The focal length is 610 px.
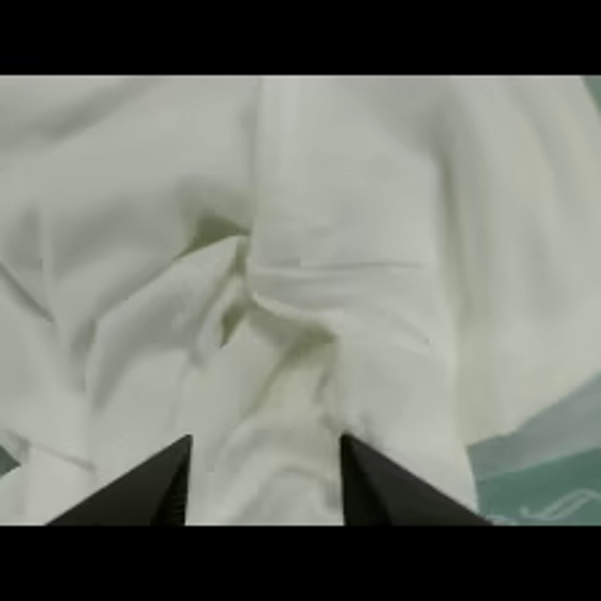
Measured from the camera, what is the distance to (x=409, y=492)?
5.86 inches

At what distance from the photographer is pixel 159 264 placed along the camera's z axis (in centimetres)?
24.5

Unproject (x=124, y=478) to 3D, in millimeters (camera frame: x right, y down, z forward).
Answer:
(-34, 37, 155)

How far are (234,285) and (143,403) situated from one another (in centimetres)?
6.2

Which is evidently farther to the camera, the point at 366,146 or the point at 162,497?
the point at 366,146

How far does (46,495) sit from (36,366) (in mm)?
56

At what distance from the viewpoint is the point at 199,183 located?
0.771 ft

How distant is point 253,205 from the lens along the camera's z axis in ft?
0.788

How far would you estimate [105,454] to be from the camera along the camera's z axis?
0.256m

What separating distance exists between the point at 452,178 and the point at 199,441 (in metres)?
0.144

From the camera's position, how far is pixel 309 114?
0.776 ft

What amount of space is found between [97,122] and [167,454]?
0.135m

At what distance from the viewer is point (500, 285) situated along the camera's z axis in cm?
24.6

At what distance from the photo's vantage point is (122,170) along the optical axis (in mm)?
235

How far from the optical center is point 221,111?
0.771 ft

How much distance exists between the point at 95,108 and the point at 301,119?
78 millimetres

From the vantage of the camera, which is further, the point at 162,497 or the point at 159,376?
the point at 159,376

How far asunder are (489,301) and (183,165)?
133 millimetres

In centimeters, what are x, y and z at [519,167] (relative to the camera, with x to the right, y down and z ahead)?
(9.9, -6.4, 23.6)

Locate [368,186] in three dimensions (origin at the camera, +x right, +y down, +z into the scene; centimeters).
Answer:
(4.2, -5.7, 23.8)
